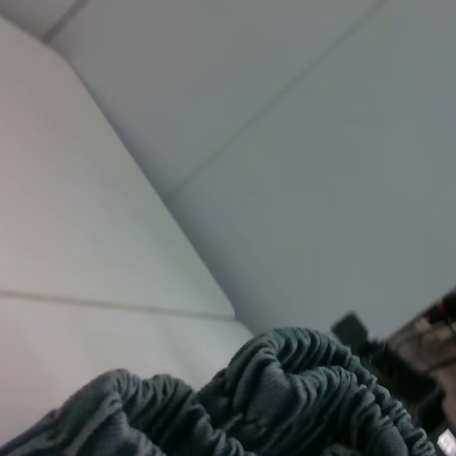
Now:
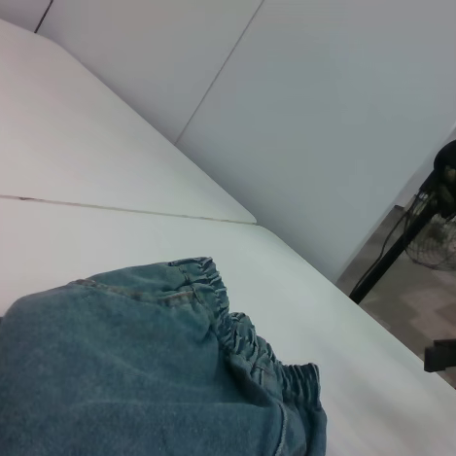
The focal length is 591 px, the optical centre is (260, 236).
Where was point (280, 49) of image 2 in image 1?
[304, 125]
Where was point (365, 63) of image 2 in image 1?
[396, 167]
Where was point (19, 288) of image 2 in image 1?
out of view
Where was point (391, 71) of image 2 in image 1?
[423, 184]
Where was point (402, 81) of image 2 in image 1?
[433, 199]
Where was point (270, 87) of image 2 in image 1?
[283, 163]
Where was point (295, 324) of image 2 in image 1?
out of view
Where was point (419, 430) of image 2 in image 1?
out of view
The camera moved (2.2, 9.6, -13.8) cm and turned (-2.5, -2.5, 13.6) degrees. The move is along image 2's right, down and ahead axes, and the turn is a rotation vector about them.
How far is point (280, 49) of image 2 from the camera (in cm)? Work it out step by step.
Same point in image 1: (304, 125)
Lens distortion: small
With the camera's turn undone = (304, 125) rotated by (2.5, 2.5, -13.6) degrees = (300, 87)
Shift in y = 87 - 49 = 38 px
Pixels from centre = 87 - 236 = -149 px
Depth = (focal length * move down - pixels from centre * move ahead) / shift = (591 * 9.6 - (-149) * (-13.8)) / 38 = (5673.6 - 2056.2) / 38 = 3617.4 / 38 = 95.2 cm
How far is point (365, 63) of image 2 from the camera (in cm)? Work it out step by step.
Same point in image 1: (396, 167)
Lens distortion: small
With the camera's turn undone = (396, 167) rotated by (2.5, 2.5, -13.6) degrees = (401, 106)
Shift in y = 106 - 63 = 43 px
Pixels from centre = 106 - 236 = -130 px
Depth = (focal length * move down - pixels from centre * move ahead) / shift = (591 * 9.6 - (-130) * (-13.8)) / 43 = (5673.6 - 1794) / 43 = 3879.6 / 43 = 90.2 cm
